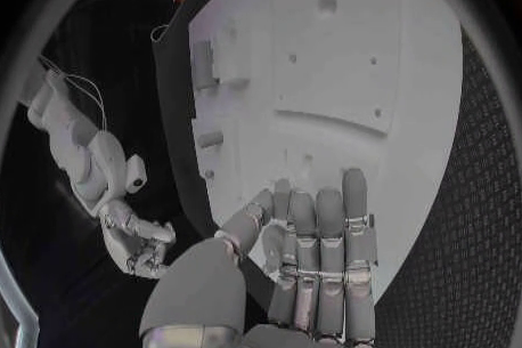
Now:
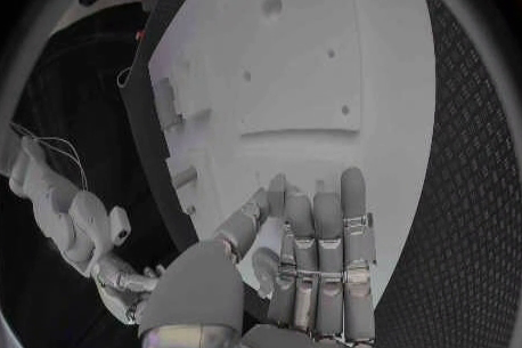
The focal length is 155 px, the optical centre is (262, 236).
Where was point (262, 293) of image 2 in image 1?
[269, 271]
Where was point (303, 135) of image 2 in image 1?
[336, 125]
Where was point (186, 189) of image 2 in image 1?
[208, 153]
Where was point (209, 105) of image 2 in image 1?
[248, 76]
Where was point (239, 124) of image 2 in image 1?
[277, 101]
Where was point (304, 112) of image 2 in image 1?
[341, 105]
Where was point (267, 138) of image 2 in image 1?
[301, 120]
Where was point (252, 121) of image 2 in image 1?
[290, 100]
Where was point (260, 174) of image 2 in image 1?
[288, 151]
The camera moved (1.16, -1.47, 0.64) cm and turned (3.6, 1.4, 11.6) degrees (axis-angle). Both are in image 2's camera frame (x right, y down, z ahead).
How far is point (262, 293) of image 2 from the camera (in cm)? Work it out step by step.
In image 1: (269, 271)
Lens distortion: too large to triangulate
Depth ≈ 24.2 cm
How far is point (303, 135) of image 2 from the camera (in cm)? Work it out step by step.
In image 1: (336, 125)
Lens distortion: too large to triangulate
Depth ≈ 10.9 cm
